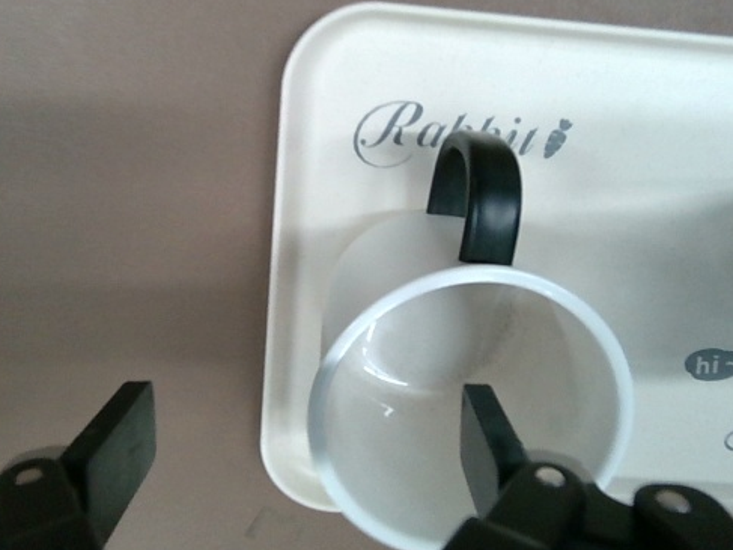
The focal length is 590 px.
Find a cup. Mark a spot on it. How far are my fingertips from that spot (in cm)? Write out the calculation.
Where the fingertips would meet: at (306, 420), depth: about 16.4 cm
Cup: at (431, 312), depth: about 24.9 cm
Ahead = object depth - fingertip depth = 24.9 - 16.4 = 8.5 cm
Right of the fingertips: about 4.8 cm
Down from the fingertips: about -1.4 cm
Total distance = sqrt(ahead^2 + right^2 + down^2) = sqrt(8.5^2 + 4.8^2 + (-1.4)^2) = 9.9 cm
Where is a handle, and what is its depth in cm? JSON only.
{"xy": [477, 186], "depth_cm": 16.2}
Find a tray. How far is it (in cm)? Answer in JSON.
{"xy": [661, 143], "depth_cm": 23.6}
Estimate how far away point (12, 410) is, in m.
0.261
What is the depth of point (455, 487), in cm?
19.7
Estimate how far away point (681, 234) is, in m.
0.246
